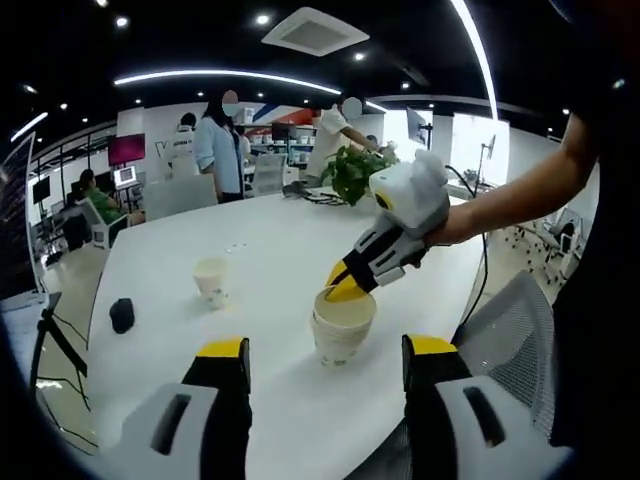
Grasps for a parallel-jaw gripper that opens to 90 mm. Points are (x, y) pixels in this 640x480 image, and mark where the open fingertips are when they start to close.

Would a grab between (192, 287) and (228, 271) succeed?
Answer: Yes

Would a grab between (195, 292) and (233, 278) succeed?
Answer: Yes

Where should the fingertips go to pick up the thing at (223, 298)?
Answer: [[192, 285], [234, 275]]

